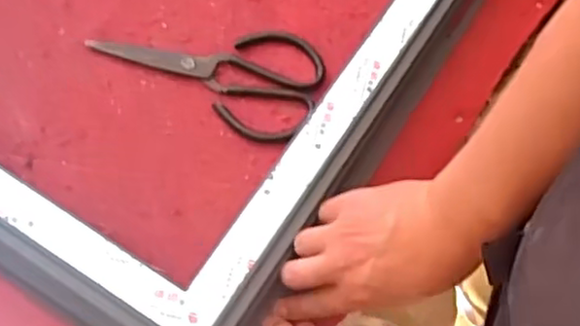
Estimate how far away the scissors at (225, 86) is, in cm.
68.3
